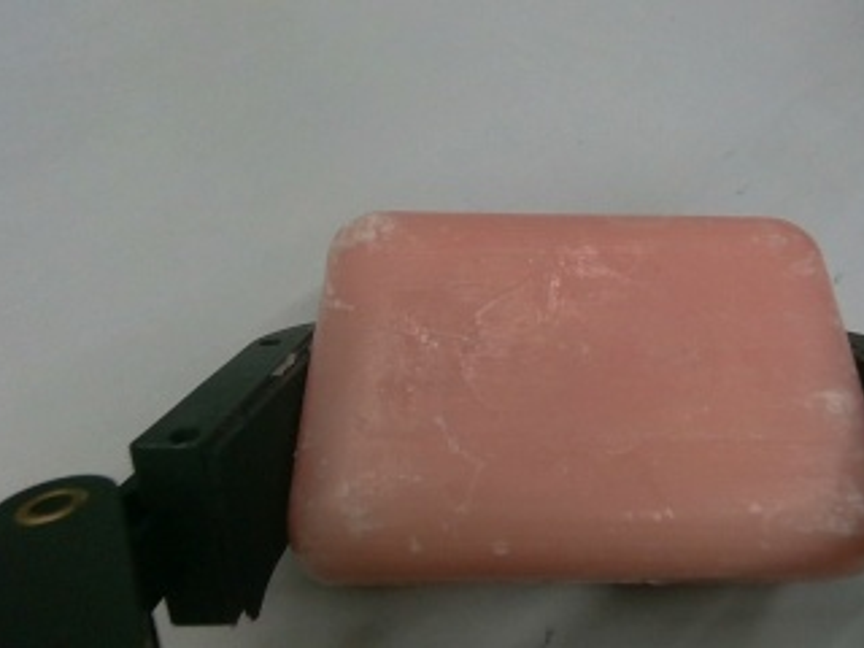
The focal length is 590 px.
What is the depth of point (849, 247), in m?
0.122
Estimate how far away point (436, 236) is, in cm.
8.2
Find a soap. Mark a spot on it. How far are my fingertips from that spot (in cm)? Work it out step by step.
Where the fingertips would meet: pixel (563, 363), depth: about 11.4 cm
Soap: pixel (587, 419), depth: about 7.1 cm
Forward = object depth - fingertip depth = 7.1 - 11.4 = -4.3 cm
Right of the fingertips: about -0.1 cm
Down from the fingertips: about 0.4 cm
Total distance = sqrt(forward^2 + right^2 + down^2) = sqrt((-4.3)^2 + (-0.1)^2 + 0.4^2) = 4.3 cm
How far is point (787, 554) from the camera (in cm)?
6.6
